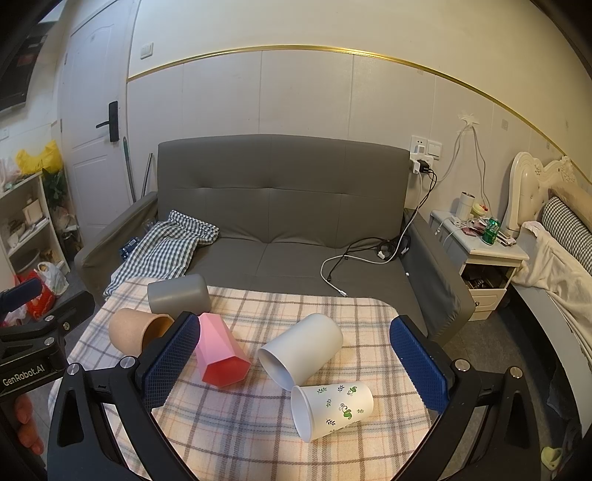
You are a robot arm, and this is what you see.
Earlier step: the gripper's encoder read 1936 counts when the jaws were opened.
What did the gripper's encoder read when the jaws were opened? 1936 counts
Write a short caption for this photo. Toppled containers wait on a plaid cloth between the jaws of a gripper.
need distance the nightstand located at 481,255 to the surface at 434,321 40.4 centimetres
Distance between the surface at 394,405 and the surface at 181,233 please 94.9 centimetres
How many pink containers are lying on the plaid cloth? There is one pink container on the cloth.
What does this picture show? A gripper reaches over a plaid-covered surface with several containers lying on it, in front of a grey sofa in a lived-in room.
